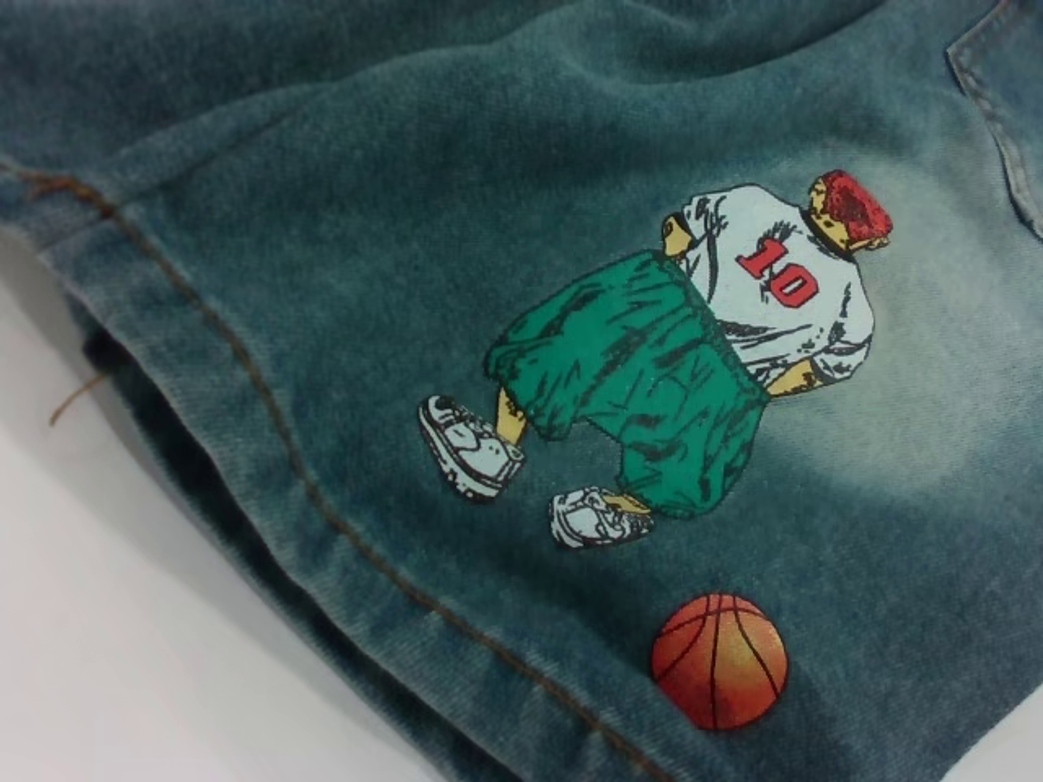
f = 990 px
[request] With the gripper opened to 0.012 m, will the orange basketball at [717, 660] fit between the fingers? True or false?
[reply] False
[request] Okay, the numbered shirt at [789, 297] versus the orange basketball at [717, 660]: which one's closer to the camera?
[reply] The orange basketball
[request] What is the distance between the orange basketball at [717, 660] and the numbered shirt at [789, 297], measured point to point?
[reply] About 3.7 in
